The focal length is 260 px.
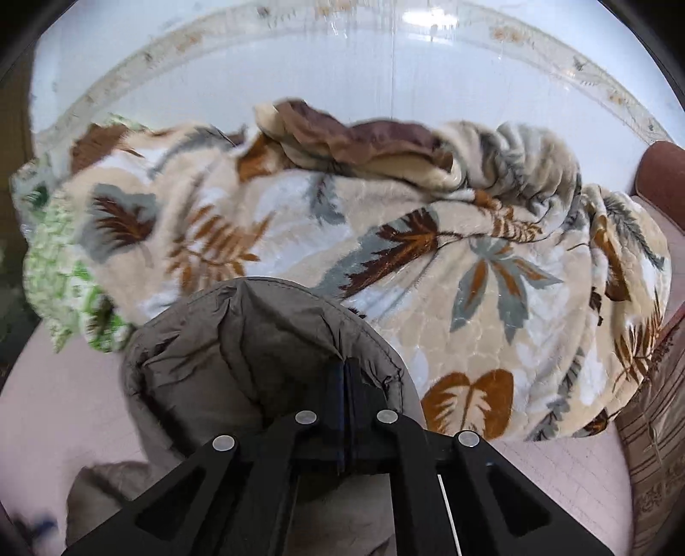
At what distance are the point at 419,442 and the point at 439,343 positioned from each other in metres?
0.193

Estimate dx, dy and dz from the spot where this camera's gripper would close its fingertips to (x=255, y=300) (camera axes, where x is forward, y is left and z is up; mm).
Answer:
(22, 50, 33)

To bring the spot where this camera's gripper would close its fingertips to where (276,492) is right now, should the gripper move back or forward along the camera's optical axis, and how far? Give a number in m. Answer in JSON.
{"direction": "back", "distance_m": 0.082}

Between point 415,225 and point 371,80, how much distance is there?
11.77 inches

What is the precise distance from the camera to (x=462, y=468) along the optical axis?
0.175 feet

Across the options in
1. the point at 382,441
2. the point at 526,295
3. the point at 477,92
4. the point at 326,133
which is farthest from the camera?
the point at 477,92

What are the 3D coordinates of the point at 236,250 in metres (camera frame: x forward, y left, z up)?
(0.274, 0.112, 0.049)

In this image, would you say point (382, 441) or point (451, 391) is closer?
point (382, 441)

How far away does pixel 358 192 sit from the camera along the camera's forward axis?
0.257m

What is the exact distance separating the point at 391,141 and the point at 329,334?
228 mm

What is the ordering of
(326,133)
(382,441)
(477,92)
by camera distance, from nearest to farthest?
(382,441)
(326,133)
(477,92)

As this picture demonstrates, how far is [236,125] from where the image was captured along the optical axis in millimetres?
389

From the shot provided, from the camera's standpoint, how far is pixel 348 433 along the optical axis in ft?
0.242

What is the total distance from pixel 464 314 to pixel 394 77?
38.5cm

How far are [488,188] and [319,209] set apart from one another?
21.6 centimetres

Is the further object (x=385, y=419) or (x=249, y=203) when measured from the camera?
(x=249, y=203)

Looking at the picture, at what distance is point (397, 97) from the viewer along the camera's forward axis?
1.108 feet

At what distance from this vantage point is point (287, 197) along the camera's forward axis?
271mm

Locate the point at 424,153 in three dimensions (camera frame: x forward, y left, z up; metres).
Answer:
(0.239, -0.091, 0.149)

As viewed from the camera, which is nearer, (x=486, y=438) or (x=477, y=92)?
(x=486, y=438)

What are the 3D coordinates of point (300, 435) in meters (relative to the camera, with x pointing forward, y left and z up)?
(0.069, 0.011, -0.041)

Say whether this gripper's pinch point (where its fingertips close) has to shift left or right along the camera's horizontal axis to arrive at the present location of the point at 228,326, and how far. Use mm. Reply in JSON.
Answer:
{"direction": "left", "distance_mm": 69}

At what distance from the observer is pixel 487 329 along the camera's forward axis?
22.9 centimetres

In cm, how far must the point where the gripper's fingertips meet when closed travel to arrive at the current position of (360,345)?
1.5

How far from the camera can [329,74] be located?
1.069ft

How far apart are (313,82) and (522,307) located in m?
0.454

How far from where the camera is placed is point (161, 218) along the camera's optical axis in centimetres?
25.3
